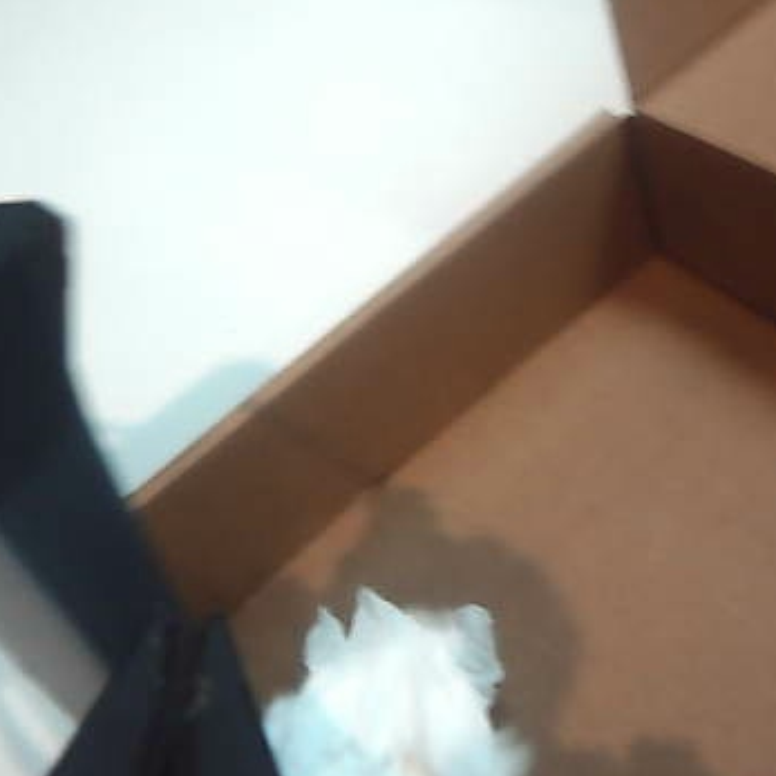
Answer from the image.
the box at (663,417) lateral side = right
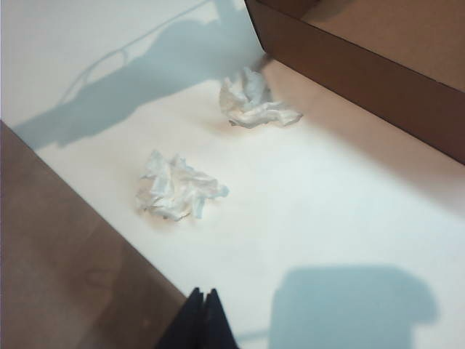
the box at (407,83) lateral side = right
